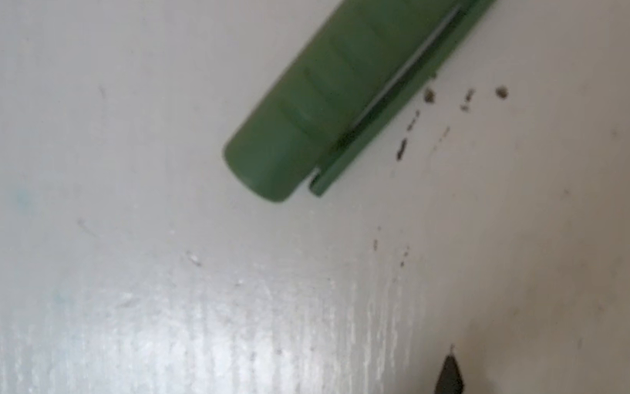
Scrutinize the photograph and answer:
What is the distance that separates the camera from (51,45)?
103 mm

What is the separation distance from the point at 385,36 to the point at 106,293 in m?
0.072

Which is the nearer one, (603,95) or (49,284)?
(603,95)

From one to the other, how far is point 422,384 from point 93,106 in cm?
7.7

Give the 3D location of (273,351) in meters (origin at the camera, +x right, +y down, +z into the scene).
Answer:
(-0.007, 0.029, 0.106)

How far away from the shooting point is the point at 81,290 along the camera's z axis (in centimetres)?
11.3

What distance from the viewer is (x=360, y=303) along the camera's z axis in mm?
99

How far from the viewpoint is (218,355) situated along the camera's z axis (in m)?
0.109

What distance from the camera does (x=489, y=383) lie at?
3.78 inches

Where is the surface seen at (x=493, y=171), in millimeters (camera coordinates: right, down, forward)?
(32, -4, 88)

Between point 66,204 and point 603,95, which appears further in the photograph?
point 66,204

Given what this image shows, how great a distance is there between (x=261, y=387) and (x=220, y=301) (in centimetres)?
1.9

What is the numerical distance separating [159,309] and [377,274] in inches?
1.72

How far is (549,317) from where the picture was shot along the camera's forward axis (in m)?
0.090

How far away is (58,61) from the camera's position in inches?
4.08

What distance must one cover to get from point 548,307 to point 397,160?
0.126 ft

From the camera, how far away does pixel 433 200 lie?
0.302 feet

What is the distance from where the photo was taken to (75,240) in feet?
0.362

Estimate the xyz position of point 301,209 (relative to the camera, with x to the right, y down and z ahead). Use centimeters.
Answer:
(-0.1, 0.2, 9.9)

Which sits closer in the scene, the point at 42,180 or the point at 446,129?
the point at 446,129
